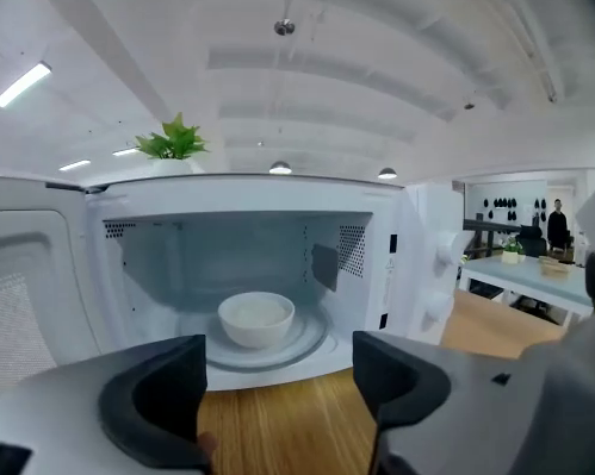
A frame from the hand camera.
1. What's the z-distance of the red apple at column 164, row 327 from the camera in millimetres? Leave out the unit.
Not in frame
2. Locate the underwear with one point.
Not in frame
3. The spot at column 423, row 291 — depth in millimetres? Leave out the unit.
193
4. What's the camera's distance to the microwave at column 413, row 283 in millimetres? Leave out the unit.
196
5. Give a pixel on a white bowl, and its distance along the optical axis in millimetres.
column 254, row 317, 229 mm
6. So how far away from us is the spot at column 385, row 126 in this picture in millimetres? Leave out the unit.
4149
